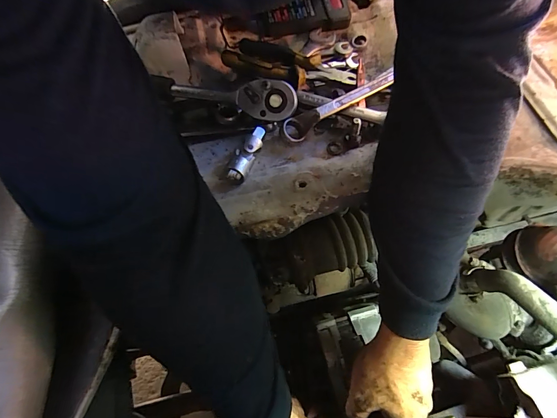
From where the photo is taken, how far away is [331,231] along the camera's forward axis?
16.78 inches

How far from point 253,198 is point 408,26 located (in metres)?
0.197

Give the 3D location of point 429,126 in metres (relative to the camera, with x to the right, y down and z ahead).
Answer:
(0.117, -0.064, 0.240)

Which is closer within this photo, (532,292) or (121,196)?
(121,196)

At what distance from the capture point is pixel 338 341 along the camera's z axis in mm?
417

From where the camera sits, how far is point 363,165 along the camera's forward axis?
332 millimetres

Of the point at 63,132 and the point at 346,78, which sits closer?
the point at 63,132

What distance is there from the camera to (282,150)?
1.196 ft

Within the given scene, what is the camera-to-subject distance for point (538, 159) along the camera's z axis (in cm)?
31.2

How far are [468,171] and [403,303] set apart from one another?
0.400 ft

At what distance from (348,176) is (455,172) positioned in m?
0.108

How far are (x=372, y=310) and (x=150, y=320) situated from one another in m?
0.307

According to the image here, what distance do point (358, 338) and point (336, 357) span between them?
0.040m

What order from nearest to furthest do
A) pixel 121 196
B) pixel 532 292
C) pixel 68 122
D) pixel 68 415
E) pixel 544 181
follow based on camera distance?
1. pixel 68 122
2. pixel 121 196
3. pixel 68 415
4. pixel 532 292
5. pixel 544 181

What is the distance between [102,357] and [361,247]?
1.002 ft

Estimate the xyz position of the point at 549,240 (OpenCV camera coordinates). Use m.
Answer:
(0.285, 0.033, 0.317)

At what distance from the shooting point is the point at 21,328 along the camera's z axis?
0.211 meters

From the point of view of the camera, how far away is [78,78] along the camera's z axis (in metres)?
0.158

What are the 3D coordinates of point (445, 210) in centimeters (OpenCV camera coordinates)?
(13.7, 0.1, 25.2)

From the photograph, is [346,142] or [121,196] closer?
[121,196]

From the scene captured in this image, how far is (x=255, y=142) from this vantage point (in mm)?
346

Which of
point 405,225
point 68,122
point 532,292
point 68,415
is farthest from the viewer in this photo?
point 532,292

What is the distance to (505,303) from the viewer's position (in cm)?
38.1
